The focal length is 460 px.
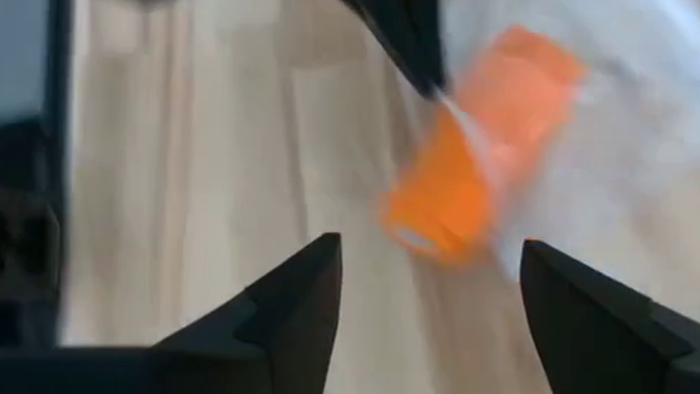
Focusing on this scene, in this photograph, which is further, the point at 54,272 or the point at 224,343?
the point at 54,272

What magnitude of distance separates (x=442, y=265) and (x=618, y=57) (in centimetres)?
13.7

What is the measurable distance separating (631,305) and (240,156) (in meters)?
0.215

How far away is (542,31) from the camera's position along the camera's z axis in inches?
8.97

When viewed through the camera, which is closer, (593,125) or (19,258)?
(593,125)

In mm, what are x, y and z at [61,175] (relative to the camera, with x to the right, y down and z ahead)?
(-164, -13, 277)

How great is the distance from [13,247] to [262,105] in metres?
0.139

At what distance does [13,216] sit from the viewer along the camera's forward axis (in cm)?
23.9

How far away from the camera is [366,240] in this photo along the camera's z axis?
0.228 m

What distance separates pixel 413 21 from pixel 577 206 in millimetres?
121

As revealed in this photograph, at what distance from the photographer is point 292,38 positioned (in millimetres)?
261

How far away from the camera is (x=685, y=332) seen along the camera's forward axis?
61 millimetres

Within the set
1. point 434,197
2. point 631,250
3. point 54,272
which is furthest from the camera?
point 54,272

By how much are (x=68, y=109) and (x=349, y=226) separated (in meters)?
0.187

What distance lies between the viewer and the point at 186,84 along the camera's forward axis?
10.67 inches

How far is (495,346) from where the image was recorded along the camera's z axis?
0.205 m

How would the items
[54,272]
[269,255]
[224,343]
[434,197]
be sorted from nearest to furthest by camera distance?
[224,343], [434,197], [269,255], [54,272]

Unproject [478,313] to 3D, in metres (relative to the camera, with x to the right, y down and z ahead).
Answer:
(0.060, 0.054, 0.209)

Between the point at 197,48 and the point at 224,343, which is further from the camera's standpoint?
the point at 197,48

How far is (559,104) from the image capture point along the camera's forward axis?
16.8 cm

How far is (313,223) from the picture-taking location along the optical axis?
236mm

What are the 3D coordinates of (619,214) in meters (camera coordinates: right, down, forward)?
(0.126, 0.008, 0.202)

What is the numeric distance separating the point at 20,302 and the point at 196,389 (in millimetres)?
251
